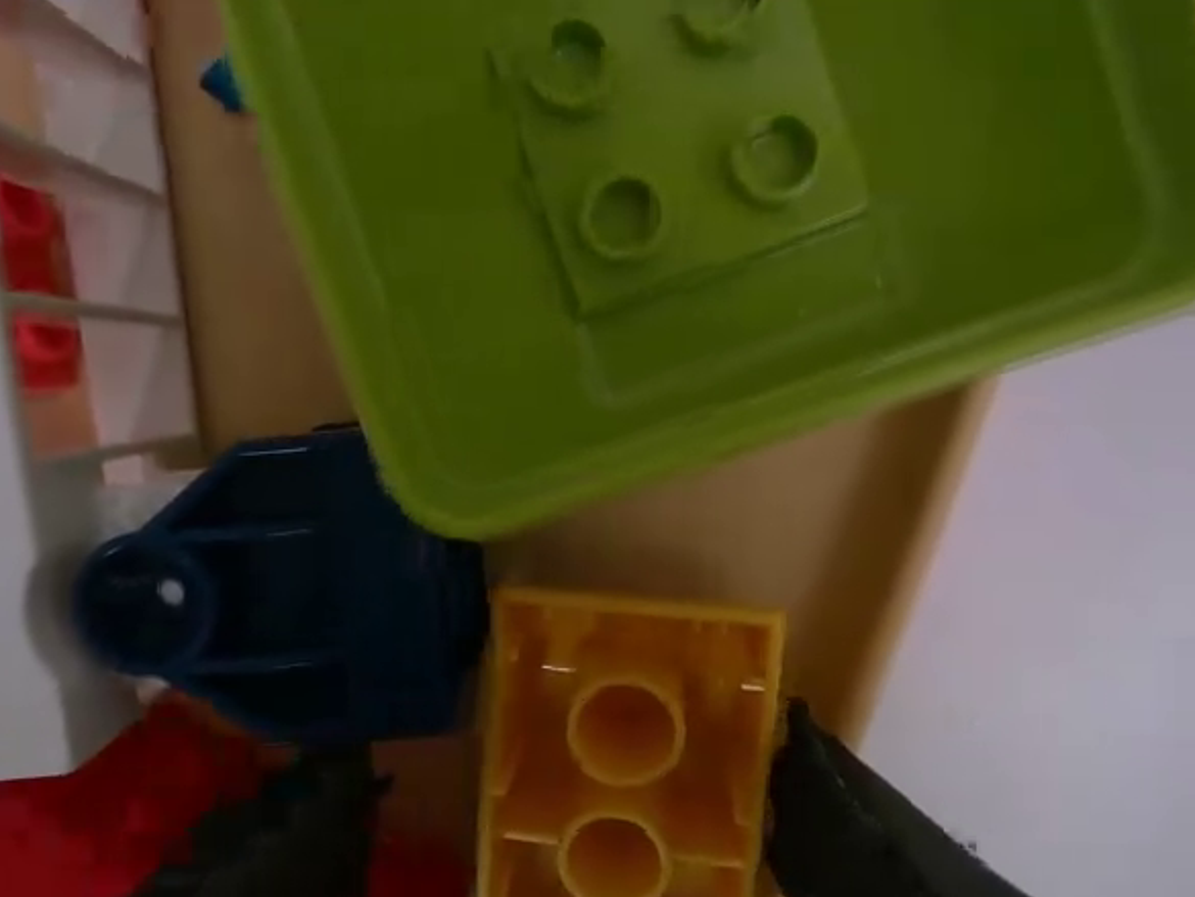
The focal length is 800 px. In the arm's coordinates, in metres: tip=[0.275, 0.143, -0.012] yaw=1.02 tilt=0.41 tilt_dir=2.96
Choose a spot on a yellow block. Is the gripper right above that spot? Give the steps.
Yellow block: pixel (622, 795)
Spot straight below the gripper: (573, 769)
Error right in the picture ≈ 0.007 m
Error up in the picture ≈ 0.001 m
Picture right, in the arm's axes = (cos(yaw), sin(yaw)) = (cos(1.02), sin(1.02)) = (0.523, 0.852)
Picture up, in the arm's axes = (-sin(yaw), cos(yaw)) = (-0.852, 0.523)
Move = error right × picture right + error up × picture up = 0.007 × (0.523, 0.852) + 0.001 × (-0.852, 0.523) = (0.003, 0.006) m
New position = tip + move = (0.275, 0.143) + (0.003, 0.006) = (0.278, 0.149) m
Distance to move = √(0.003² + 0.006²) = 0.007 m
Lined up (within 0.02 m)? 0.007 < 0.02, so yes
